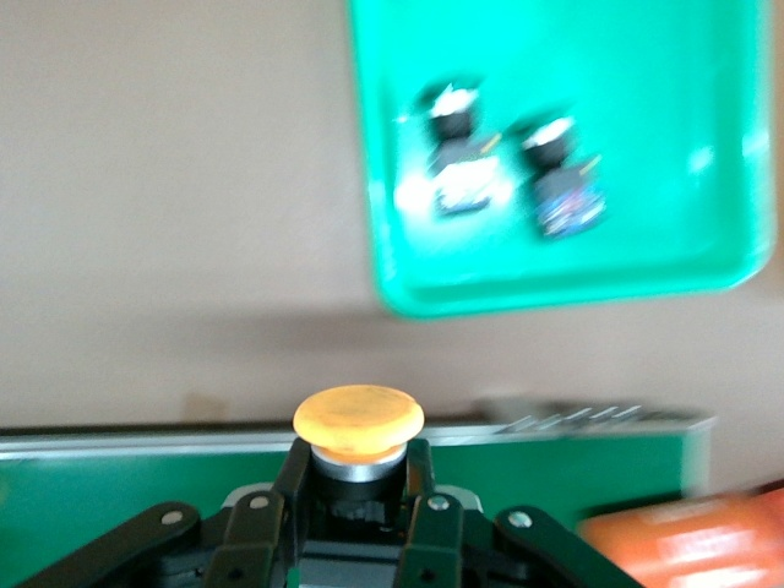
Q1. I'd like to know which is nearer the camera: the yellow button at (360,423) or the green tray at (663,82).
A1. the yellow button

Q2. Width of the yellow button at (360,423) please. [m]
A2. ~0.039 metres

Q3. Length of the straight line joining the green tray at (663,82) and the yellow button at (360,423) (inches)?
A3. ~12.4 inches

